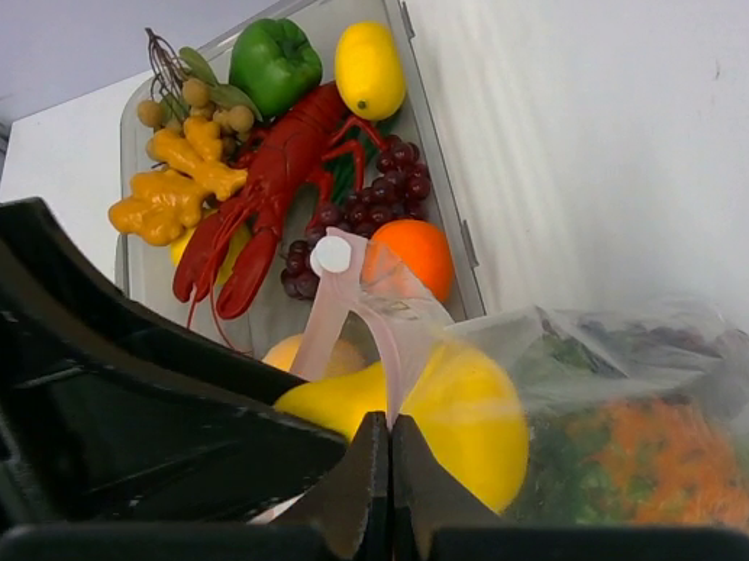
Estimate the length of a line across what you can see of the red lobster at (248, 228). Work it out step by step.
True size ≈ 22.5 cm
Edge pixels: (182, 300), (354, 116)
Size in the image = √((354 − 182)² + (300 − 116)²) = 252 px
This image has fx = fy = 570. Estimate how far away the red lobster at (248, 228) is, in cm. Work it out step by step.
Depth = focal length × true size ÷ size in the image = 570 × 22.5 ÷ 252 = 50.9 cm
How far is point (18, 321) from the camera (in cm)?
12.4
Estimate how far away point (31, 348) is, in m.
0.129
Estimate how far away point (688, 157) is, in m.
0.430
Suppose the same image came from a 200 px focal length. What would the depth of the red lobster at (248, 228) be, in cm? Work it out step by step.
Depth = focal length × true size ÷ size in the image = 200 × 22.5 ÷ 252 = 17.9 cm
